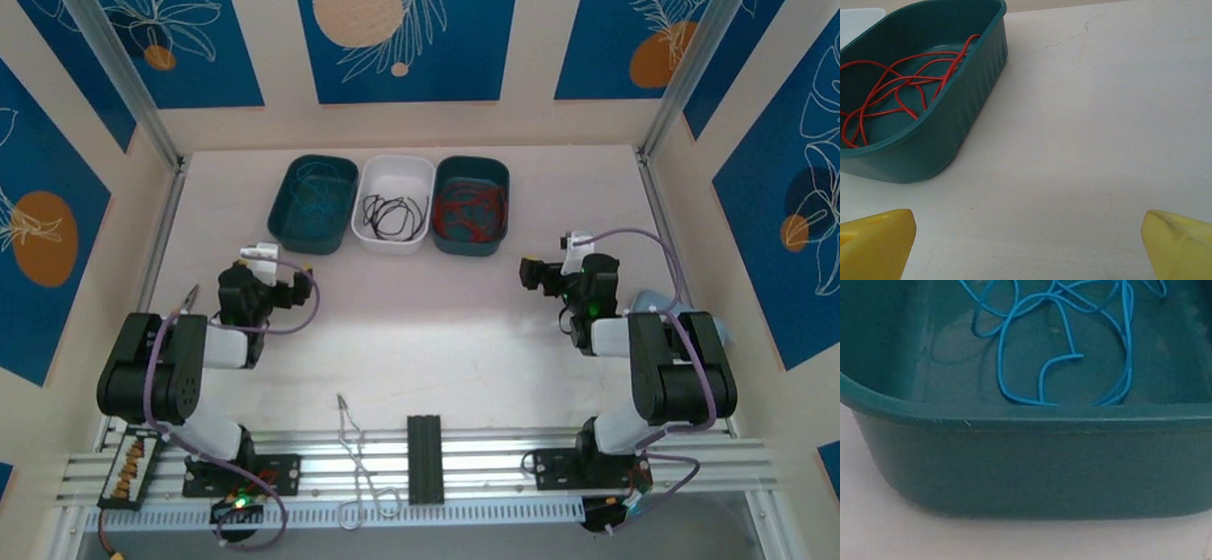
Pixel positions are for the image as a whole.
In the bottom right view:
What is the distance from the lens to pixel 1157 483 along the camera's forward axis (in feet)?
0.53

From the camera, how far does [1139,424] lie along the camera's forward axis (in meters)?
0.13

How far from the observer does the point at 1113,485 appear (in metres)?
0.16

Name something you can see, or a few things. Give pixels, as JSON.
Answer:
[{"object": "blue cable", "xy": [1037, 283]}]

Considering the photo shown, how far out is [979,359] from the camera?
24.6 cm

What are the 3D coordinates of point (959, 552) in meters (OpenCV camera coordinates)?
(-0.022, 0.044, 0.179)

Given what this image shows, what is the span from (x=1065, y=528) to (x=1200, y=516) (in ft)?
0.15

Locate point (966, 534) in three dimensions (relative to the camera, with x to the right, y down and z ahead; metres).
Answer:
(-0.021, 0.039, 0.184)

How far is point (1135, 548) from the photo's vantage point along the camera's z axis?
7.09 inches

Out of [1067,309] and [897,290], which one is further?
[1067,309]

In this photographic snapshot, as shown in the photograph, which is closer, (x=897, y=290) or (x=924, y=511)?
(x=924, y=511)

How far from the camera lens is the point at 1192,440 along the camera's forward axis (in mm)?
142

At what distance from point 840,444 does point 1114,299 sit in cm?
15.1

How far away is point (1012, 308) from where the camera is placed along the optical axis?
0.27 metres

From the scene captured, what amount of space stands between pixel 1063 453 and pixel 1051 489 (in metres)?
0.02

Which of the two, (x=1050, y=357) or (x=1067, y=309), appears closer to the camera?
(x=1050, y=357)

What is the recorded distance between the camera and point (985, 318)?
268 millimetres

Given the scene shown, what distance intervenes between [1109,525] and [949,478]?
0.06 meters
